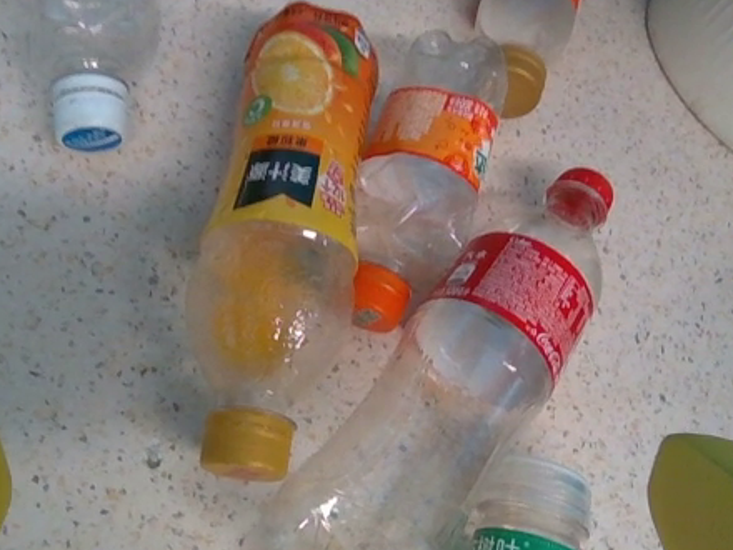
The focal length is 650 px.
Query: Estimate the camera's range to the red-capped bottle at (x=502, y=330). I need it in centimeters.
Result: 24.9 centimeters
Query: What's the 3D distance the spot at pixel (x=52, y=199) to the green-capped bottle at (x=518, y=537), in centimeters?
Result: 22.4 centimeters
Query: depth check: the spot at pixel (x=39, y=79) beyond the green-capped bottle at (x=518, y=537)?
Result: Yes
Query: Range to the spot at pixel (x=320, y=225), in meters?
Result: 0.235 meters
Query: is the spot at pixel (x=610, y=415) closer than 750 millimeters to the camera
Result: Yes
